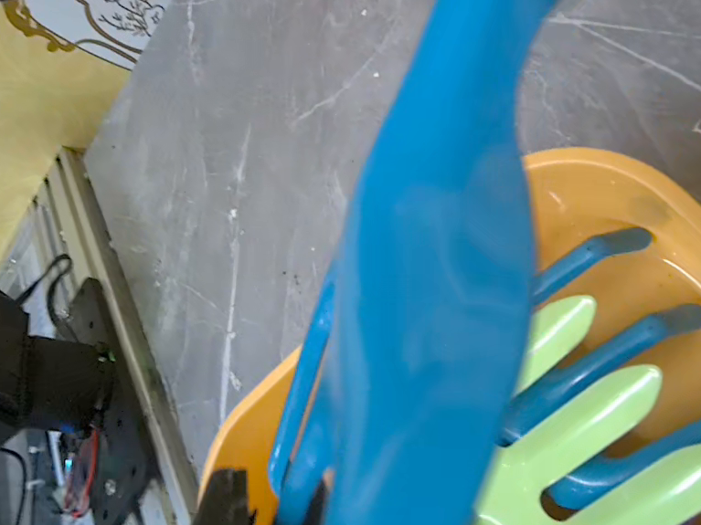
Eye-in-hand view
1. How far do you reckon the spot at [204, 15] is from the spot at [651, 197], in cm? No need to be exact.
Best guess: 44 cm.
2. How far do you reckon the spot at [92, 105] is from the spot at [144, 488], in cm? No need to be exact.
Best guess: 40 cm.
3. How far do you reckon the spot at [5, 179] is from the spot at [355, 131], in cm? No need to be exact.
Best guess: 47 cm.
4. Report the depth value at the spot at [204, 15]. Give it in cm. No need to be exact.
53 cm, roughly.
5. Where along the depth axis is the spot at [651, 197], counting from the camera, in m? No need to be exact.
Roughly 0.21 m.
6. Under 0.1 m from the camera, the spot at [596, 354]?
No
